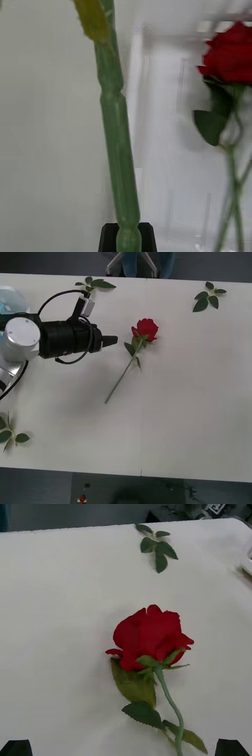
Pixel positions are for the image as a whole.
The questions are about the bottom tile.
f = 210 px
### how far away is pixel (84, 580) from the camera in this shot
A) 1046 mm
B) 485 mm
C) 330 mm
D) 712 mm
C

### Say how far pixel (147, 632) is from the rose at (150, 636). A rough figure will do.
5 mm

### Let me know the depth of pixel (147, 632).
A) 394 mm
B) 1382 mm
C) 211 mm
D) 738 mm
C

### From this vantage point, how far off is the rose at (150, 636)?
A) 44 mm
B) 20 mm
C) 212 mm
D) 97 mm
C

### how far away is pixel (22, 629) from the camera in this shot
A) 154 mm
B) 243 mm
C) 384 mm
B

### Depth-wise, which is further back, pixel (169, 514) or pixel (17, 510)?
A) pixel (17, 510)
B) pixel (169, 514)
B

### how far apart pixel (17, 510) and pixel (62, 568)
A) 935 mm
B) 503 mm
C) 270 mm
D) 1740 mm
D

